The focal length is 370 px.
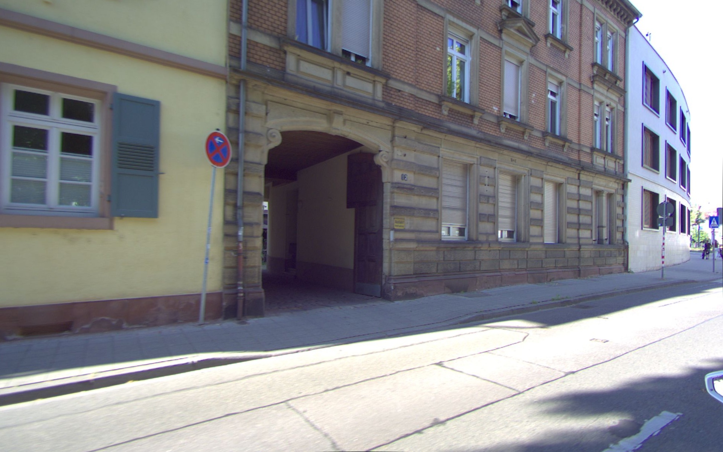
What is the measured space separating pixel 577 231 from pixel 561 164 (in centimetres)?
273

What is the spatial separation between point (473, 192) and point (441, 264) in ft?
7.96

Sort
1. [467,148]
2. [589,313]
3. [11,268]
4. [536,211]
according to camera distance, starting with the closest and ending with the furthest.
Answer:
[11,268] → [589,313] → [467,148] → [536,211]

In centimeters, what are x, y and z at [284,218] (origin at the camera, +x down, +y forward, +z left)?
(-40, 1513, 325)

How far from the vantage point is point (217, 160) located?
6.44 meters

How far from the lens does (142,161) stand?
19.5ft

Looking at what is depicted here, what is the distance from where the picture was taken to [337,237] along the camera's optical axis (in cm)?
1116

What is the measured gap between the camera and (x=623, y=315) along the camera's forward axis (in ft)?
24.7

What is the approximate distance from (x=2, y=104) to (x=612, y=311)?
1133 centimetres

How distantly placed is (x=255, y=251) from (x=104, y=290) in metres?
2.37

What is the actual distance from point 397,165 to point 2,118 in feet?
23.1

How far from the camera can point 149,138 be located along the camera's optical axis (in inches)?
237

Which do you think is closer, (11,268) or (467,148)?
(11,268)

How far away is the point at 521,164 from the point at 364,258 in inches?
257

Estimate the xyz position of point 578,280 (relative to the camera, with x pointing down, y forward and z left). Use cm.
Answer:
(167, 1254, -726)

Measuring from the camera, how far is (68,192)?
18.7 feet

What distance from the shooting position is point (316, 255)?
1242 cm

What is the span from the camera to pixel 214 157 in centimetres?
639

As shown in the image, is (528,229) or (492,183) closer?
(492,183)

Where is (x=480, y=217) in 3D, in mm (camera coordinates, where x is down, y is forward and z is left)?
(-307, 11042, -3471)

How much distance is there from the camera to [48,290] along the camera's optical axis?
5.30 meters

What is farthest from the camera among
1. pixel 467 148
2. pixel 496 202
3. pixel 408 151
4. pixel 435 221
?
pixel 496 202

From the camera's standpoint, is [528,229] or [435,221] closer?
[435,221]
